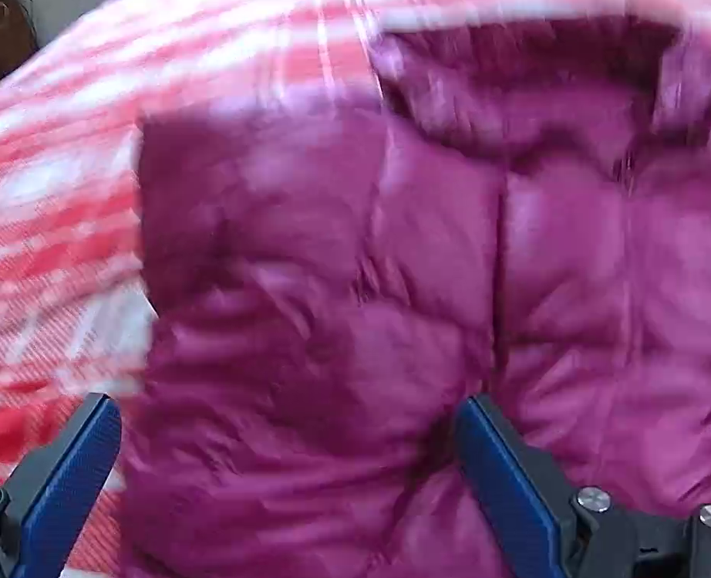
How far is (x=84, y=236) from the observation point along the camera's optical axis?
0.788 ft

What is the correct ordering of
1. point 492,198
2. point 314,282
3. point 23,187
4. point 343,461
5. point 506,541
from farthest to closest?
1. point 23,187
2. point 492,198
3. point 314,282
4. point 343,461
5. point 506,541

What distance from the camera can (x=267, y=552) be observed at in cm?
9.7

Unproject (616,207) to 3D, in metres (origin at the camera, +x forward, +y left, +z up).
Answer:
(0.175, -0.110, 0.032)

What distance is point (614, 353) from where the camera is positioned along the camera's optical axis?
129mm

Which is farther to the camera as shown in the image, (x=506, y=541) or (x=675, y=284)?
(x=675, y=284)

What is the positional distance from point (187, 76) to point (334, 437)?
1.276ft

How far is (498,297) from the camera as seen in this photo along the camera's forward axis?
0.145 metres

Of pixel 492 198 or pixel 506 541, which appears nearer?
pixel 506 541

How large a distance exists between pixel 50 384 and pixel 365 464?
0.475 feet

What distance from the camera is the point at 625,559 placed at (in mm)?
58

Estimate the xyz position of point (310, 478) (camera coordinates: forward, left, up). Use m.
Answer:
(0.108, 0.010, -0.046)

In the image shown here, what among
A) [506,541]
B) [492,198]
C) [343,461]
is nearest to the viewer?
[506,541]

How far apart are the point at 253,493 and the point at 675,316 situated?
14.2 centimetres

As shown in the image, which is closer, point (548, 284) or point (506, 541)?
point (506, 541)

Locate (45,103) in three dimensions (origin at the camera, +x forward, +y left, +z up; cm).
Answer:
(43.2, 35.4, 21.6)

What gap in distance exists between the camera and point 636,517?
0.232 feet

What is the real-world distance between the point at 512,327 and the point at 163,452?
0.106m

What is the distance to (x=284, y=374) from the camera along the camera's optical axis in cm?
12.3

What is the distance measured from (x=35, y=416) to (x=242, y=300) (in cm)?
11.3

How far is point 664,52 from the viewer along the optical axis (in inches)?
8.89

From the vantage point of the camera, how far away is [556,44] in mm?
254

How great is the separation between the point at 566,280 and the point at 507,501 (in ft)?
0.285
